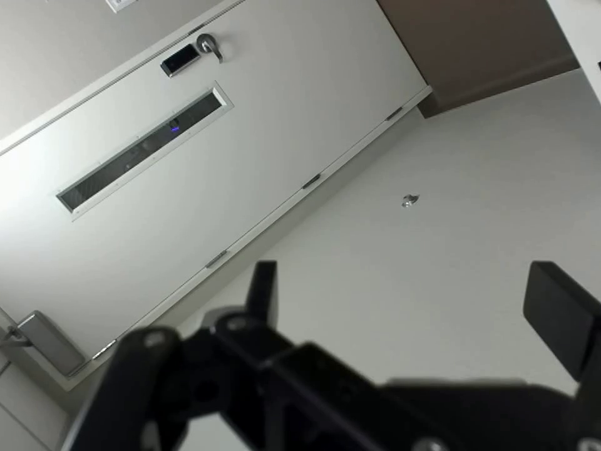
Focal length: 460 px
Prompt: Give the pixel coordinates of the door. It may not be in the frame, in which case answer N/A.
Response: (285, 125)

Prompt: How long would a straight line from the surface at (438, 138) to the surface at (498, 128) be?
Response: 1.5 feet.

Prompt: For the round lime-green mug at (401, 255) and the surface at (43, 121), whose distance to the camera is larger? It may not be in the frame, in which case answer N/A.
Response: N/A

